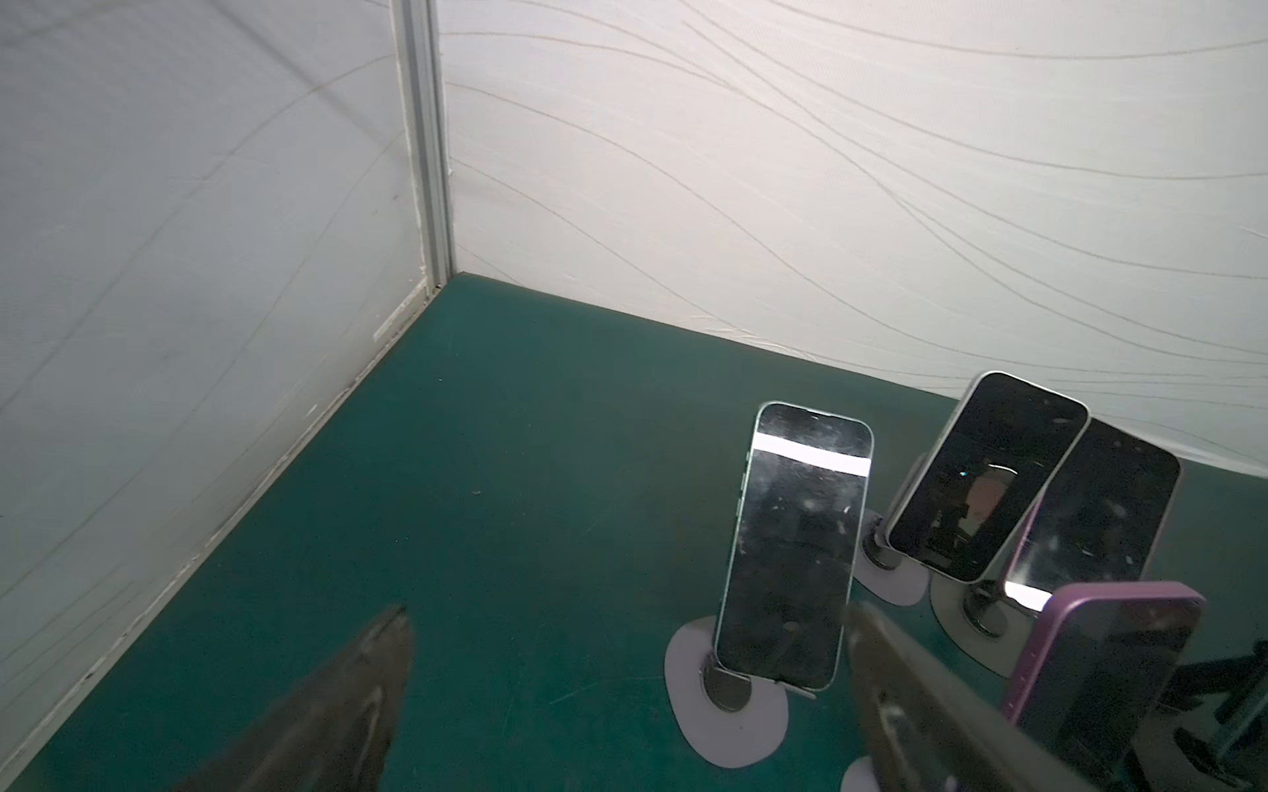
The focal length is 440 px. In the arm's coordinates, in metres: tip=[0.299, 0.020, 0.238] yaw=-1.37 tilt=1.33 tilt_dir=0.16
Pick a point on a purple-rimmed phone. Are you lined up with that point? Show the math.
Purple-rimmed phone: at (1111, 633)
Going straight down, the gripper lands: below the image
Offset right in the image ≈ 0.208 m
Offset up in the image ≈ 0.032 m
Image right, in the arm's axes = (cos(yaw), sin(yaw)) = (cos(-1.37), sin(-1.37)) = (0.199, -0.980)
Image up, in the arm's axes = (-sin(yaw), cos(yaw)) = (0.980, 0.199)
Move = offset right × image right + offset up × image up = 0.208 × (0.199, -0.980) + 0.032 × (0.980, 0.199) = (0.073, -0.197) m
Target = tip + move = (0.299, 0.020) + (0.073, -0.197) = (0.372, -0.177) m
Distance to move = √(0.073² + (-0.197)²) = 0.210 m
Lined up (within 0.02 m)? 0.210 ≥ 0.02, so no
